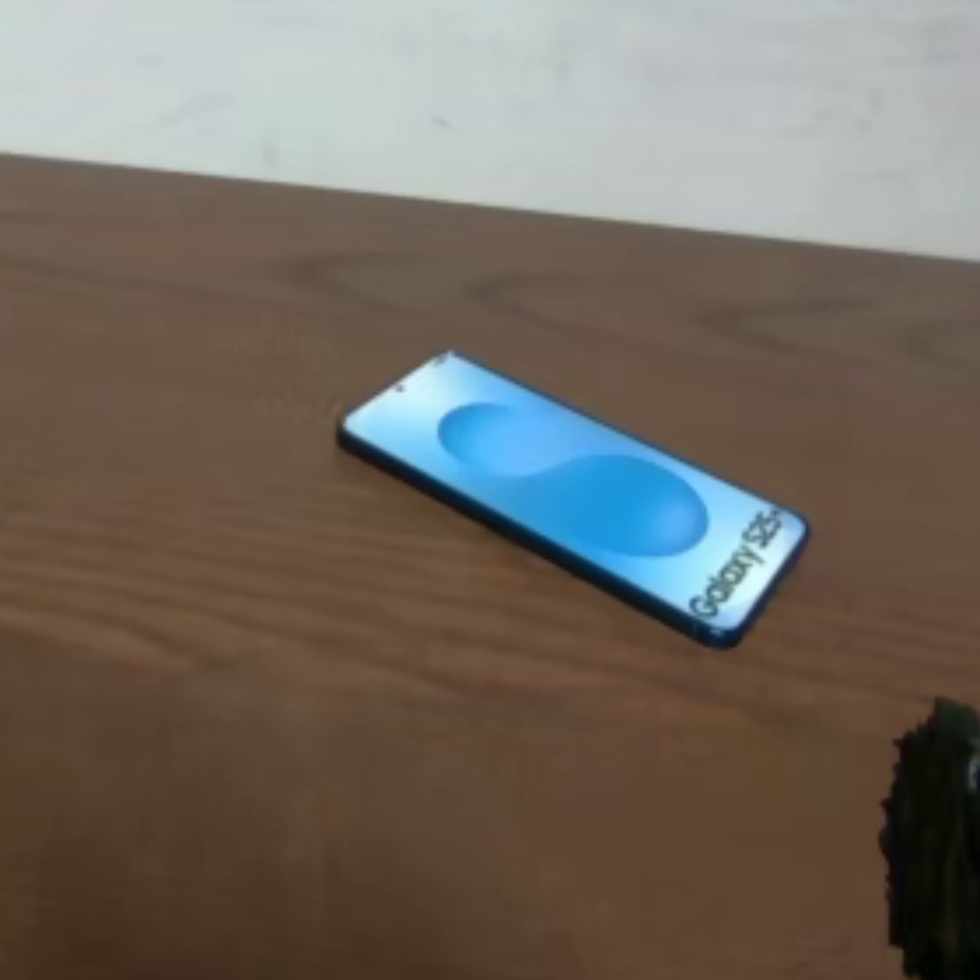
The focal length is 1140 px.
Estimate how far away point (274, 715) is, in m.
0.306
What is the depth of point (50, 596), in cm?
33.4
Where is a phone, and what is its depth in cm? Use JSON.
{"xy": [677, 540], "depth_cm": 37.0}
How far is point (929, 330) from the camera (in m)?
0.536
